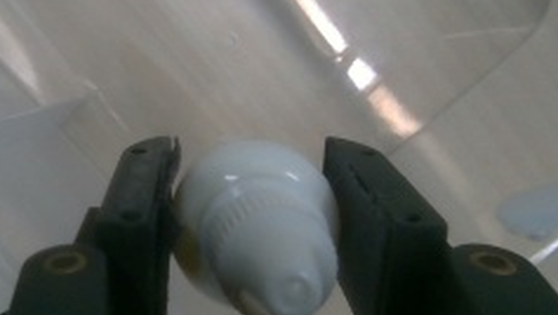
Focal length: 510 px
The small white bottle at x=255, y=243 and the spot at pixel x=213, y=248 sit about 0.3 inches from each other.
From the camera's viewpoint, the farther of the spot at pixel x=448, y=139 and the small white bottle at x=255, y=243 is the spot at pixel x=448, y=139.
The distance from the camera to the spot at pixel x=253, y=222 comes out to 3.1 inches.
